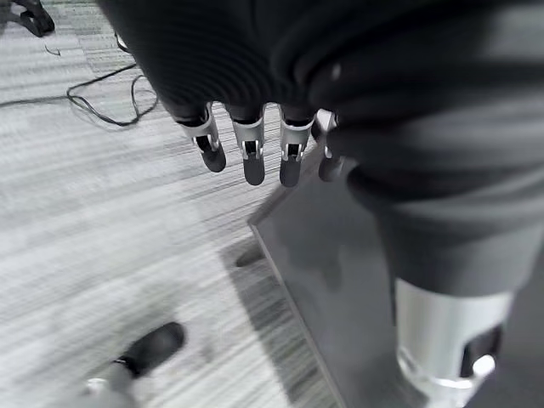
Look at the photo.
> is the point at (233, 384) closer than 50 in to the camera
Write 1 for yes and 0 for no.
1
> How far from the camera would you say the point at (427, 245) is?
6.9 cm
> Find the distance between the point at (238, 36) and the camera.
6.4 cm
